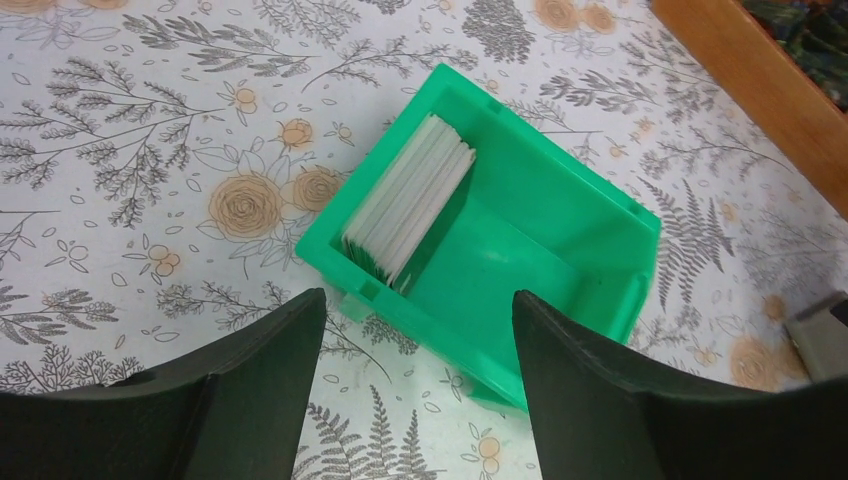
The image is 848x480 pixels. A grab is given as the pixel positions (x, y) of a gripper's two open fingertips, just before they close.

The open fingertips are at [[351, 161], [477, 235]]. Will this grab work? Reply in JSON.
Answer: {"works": true}

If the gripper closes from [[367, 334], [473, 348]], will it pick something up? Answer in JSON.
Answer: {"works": false, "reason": "finger_hits_object"}

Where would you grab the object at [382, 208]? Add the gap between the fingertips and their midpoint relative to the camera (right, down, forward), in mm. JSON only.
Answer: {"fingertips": [[403, 372], [437, 309]], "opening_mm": 34, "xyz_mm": [-2, 45, 204]}

